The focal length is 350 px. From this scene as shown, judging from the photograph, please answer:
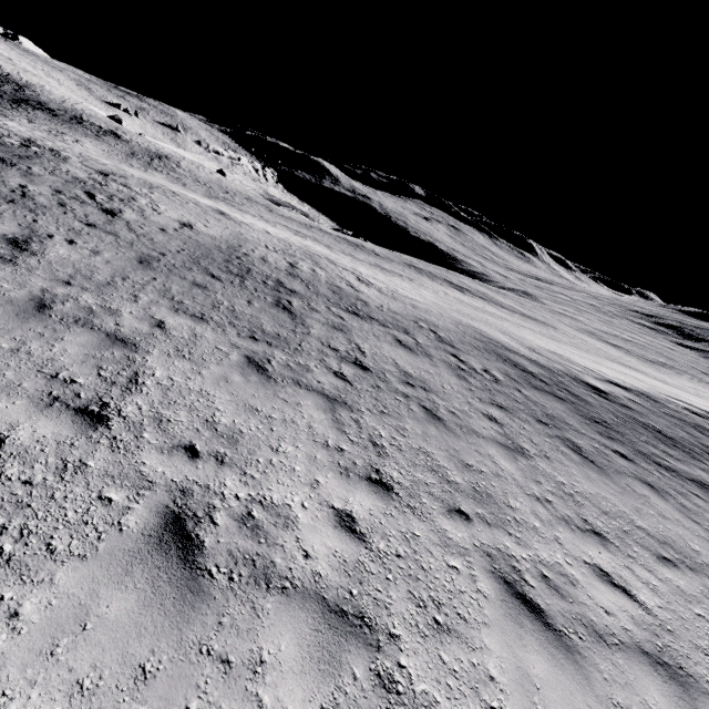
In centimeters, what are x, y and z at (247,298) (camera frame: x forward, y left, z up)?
(1064, 321, 168)

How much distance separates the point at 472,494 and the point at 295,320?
6664 millimetres

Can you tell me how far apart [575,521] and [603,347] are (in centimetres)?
5318

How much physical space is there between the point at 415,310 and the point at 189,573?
15.1 m

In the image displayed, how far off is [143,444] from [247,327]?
4.75 m

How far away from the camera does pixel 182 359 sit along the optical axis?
21.8ft

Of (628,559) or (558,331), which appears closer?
(628,559)

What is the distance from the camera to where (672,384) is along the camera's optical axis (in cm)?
3650

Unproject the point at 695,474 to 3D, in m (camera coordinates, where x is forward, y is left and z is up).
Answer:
(10.32, -9.92, -3.50)

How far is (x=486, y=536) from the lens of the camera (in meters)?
5.25

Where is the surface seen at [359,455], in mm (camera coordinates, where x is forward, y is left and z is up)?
(5926, -83, -1694)

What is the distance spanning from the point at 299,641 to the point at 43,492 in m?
2.92

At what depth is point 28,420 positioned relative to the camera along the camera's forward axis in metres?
4.30

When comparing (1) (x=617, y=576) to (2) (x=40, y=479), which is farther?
(1) (x=617, y=576)

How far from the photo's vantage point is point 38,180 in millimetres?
13484

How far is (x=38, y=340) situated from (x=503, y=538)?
7.92 metres

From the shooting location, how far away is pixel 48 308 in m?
6.61

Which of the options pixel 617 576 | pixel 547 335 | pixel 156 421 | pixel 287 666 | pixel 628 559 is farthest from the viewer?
pixel 547 335

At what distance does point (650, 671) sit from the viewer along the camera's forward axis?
4098mm

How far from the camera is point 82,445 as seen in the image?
167 inches

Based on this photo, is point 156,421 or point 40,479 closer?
point 40,479

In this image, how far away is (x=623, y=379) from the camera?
19.6 m

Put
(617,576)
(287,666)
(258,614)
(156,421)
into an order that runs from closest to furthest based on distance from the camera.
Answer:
(287,666) < (258,614) < (156,421) < (617,576)
